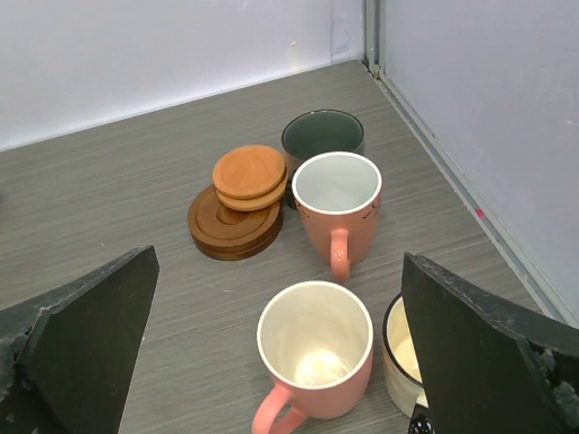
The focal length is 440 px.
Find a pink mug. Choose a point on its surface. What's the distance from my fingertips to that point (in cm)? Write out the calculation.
Where the fingertips would meet: at (276, 263), depth ≈ 14.9 cm
Pink mug: at (313, 328), depth ≈ 36.3 cm
Ahead = object depth - fingertip depth = 36.3 - 14.9 = 21.4 cm
Right of the fingertips ≈ 2.7 cm
Down from the fingertips ≈ 7.9 cm
Total distance = sqrt(ahead^2 + right^2 + down^2) = sqrt(21.4^2 + 2.7^2 + 7.9^2) = 23.0 cm
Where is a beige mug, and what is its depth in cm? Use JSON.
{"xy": [402, 374], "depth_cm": 31.0}
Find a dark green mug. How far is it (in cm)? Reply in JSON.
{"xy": [319, 131], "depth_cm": 51.1}
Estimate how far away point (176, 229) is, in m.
0.537
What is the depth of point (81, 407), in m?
0.097
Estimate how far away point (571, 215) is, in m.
0.397
